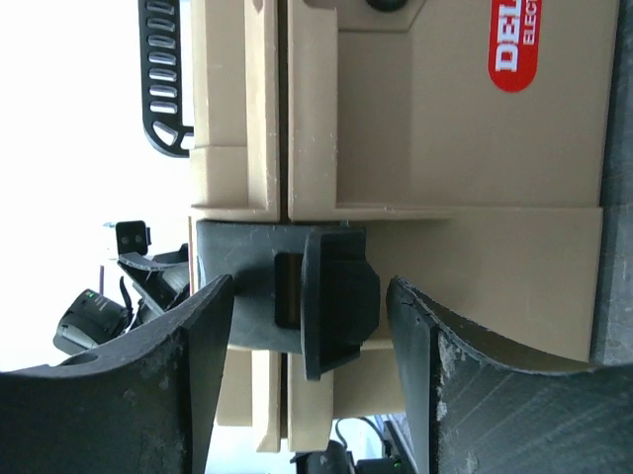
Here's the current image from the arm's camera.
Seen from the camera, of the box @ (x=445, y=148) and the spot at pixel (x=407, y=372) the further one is the box @ (x=445, y=148).
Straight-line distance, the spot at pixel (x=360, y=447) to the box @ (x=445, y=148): 0.73 metres.
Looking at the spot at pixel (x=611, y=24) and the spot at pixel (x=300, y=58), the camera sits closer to the spot at pixel (x=300, y=58).
